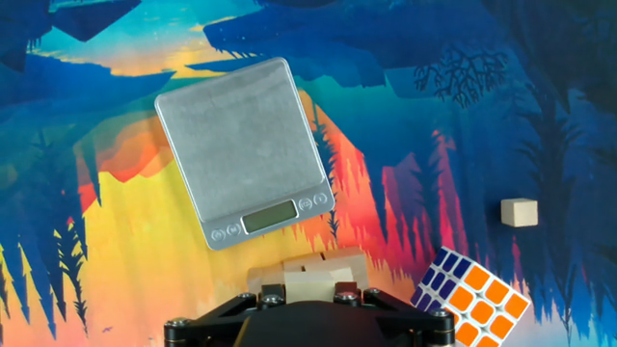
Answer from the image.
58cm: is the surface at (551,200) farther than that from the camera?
No
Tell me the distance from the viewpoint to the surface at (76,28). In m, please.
Somewhere near 0.332m.
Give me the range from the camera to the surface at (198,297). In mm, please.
That's 355mm.
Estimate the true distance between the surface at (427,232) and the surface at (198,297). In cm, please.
It's about 19.7cm.
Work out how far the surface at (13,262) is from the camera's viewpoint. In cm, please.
The surface at (13,262) sits about 34.1cm away.
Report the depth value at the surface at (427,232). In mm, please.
Maybe 367mm.
